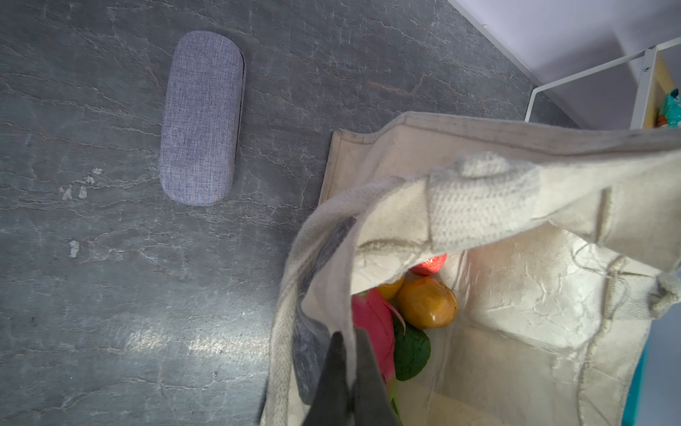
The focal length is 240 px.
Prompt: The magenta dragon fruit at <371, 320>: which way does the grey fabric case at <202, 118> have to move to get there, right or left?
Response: right

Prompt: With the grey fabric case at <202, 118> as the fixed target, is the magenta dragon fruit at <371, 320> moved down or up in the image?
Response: up

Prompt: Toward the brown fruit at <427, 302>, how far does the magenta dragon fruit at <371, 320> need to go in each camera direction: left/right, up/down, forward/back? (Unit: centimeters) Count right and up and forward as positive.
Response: (6, 0, 3)

